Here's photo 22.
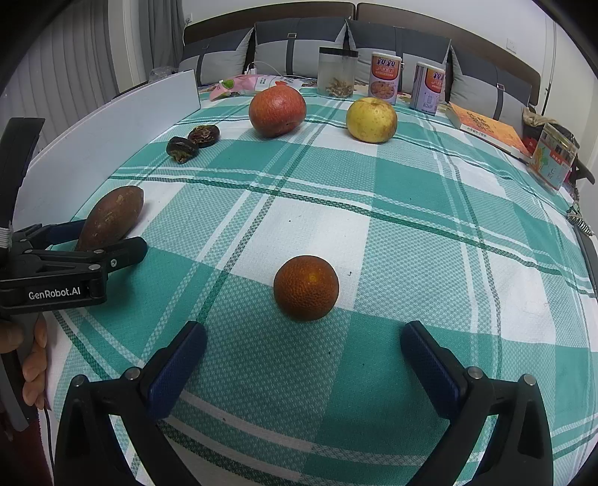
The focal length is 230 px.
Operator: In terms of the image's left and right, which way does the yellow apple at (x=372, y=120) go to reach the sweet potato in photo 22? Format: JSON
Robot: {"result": "left"}
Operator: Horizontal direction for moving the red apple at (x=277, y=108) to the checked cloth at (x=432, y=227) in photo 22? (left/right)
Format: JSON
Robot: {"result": "right"}
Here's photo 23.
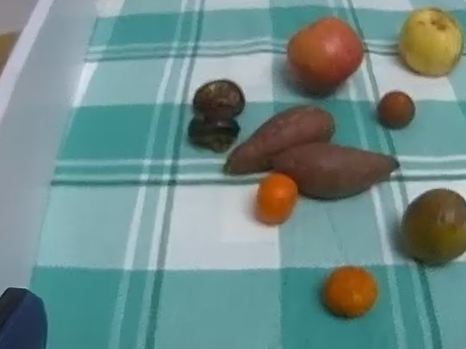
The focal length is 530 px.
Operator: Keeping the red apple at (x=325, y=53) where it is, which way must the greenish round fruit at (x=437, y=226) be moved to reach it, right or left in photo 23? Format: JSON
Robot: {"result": "left"}
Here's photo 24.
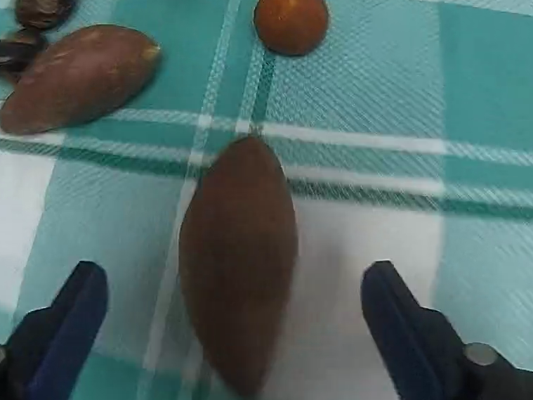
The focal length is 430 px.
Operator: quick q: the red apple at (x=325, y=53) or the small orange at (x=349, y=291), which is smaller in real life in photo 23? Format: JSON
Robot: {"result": "small orange"}
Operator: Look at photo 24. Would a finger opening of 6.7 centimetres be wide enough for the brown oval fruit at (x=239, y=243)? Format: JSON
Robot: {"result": true}
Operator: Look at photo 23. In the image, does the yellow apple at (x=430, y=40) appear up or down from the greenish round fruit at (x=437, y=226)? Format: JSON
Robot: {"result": "up"}
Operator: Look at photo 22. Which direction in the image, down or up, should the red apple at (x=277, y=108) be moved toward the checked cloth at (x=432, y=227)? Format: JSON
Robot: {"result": "down"}
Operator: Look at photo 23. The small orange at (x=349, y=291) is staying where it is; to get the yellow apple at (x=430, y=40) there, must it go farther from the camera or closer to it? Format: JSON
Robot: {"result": "closer"}
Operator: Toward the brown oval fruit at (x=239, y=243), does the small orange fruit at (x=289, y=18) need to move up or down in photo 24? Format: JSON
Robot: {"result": "down"}
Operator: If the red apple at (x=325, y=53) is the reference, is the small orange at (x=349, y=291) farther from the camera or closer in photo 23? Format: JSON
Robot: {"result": "closer"}
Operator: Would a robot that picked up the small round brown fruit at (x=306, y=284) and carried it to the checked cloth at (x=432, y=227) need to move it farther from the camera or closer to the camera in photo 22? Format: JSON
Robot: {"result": "farther"}
